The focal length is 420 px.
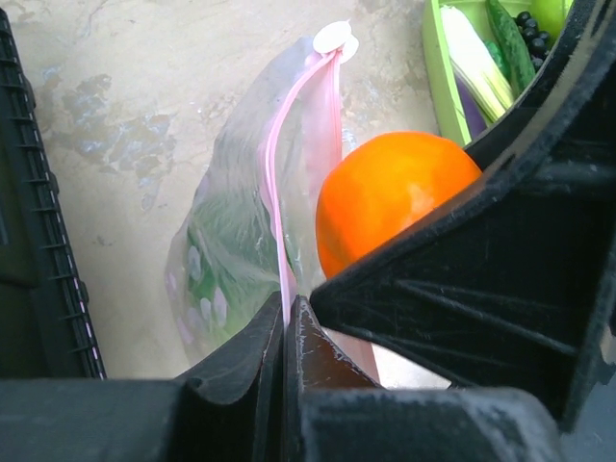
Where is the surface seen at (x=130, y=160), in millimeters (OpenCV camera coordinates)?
(-195, -77, 455)

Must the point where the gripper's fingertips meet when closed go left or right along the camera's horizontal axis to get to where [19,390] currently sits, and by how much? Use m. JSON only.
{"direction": "left", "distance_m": 0.016}

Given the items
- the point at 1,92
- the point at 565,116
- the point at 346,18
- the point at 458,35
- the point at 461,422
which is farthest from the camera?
the point at 346,18

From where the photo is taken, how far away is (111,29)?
19.35 inches

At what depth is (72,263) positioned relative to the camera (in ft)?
1.041

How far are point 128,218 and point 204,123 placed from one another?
13.7 cm

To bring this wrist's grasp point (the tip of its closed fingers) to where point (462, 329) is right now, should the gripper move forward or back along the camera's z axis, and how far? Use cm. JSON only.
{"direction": "back", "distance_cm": 3.2}

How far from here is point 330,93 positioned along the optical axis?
0.161 m

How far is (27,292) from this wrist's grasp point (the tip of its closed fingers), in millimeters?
228

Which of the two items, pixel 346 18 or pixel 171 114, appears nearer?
pixel 171 114

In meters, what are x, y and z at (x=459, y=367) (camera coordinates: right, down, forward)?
(0.043, 0.039, 0.118)

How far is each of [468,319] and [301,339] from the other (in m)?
0.049

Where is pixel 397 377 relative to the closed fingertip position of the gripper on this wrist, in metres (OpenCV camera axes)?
(0.102, 0.132, 0.295)

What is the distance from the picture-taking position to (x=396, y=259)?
0.385 feet

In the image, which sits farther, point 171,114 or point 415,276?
point 171,114

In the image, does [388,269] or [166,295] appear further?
[166,295]

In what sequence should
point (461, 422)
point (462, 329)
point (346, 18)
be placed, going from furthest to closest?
point (346, 18) > point (462, 329) > point (461, 422)

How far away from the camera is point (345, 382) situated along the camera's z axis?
0.075m

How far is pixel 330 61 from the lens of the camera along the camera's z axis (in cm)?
15.8

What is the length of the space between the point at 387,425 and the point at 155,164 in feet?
1.546

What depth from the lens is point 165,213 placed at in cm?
44.7

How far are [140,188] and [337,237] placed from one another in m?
0.362

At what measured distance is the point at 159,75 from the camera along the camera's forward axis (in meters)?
0.487

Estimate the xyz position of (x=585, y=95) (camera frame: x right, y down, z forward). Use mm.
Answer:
(51, -25, 76)

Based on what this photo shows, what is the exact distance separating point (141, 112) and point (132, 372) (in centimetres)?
28.1

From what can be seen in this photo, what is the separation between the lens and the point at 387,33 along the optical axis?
0.554 meters

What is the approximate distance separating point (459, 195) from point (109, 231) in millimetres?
407
